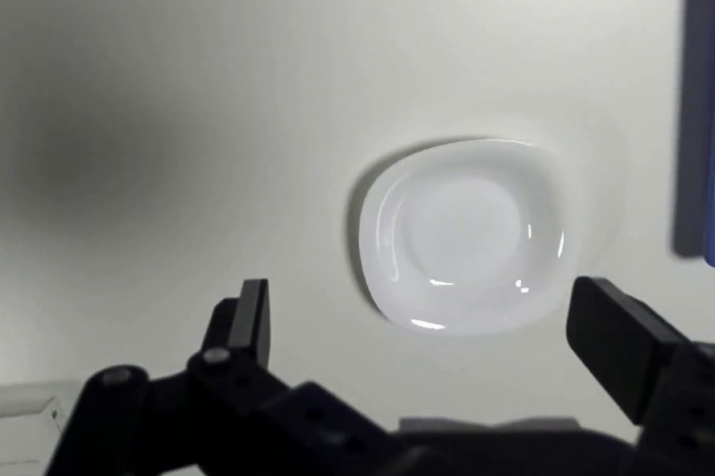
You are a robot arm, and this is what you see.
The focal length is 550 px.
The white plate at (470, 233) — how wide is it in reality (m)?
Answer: ~0.235 m
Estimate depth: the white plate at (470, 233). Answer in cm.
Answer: ~57.7 cm
